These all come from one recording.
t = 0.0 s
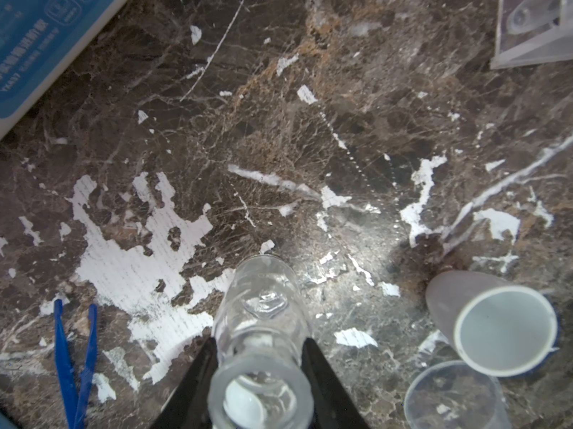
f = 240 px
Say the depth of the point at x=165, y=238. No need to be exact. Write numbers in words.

one hundred forty-six millimetres

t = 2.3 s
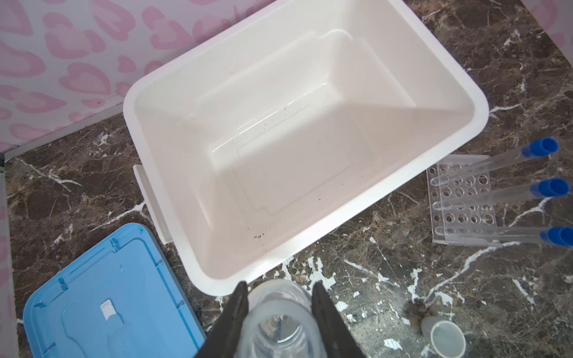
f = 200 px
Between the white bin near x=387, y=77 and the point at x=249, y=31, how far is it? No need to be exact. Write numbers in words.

one hundred eighty-eight millimetres

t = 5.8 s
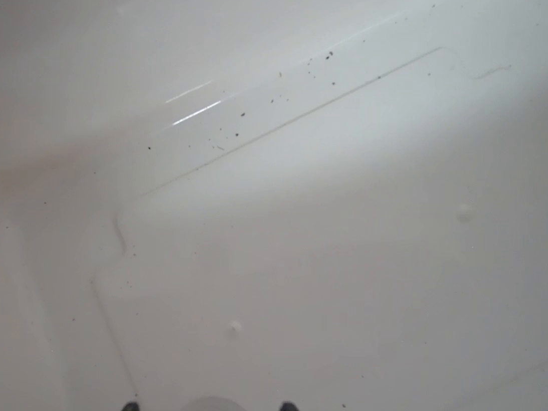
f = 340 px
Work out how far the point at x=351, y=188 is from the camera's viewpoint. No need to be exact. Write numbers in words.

one hundred sixty millimetres

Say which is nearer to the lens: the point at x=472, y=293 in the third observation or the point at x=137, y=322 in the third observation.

the point at x=137, y=322 in the third observation

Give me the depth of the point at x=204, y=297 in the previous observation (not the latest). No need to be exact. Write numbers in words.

three hundred forty millimetres

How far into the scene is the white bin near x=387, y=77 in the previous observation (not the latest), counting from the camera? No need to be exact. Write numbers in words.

two hundred seventy-one millimetres

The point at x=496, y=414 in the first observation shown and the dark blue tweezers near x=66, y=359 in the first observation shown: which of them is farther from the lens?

the point at x=496, y=414 in the first observation shown

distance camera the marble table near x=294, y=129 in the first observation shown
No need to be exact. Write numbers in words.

one hundred forty millimetres

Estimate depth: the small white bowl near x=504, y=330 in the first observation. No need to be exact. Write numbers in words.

one hundred forty-three millimetres

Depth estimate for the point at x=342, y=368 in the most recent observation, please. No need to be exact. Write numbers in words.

one hundred fifty millimetres

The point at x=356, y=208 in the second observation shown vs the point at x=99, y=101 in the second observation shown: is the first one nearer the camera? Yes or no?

yes

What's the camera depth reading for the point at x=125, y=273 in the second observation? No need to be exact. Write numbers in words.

three hundred fifty-two millimetres

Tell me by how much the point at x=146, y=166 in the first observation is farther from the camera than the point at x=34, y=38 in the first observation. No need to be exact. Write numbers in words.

forty-five millimetres

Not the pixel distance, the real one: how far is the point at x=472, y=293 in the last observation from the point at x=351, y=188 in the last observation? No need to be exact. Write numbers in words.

sixty-six millimetres

